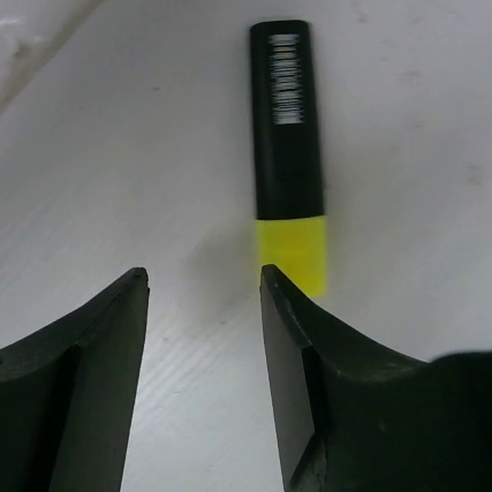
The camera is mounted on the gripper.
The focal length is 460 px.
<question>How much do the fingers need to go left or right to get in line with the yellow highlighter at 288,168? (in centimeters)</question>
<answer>Maybe 3.1 cm to the right.</answer>
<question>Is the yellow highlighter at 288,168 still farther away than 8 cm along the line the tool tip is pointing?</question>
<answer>No.</answer>
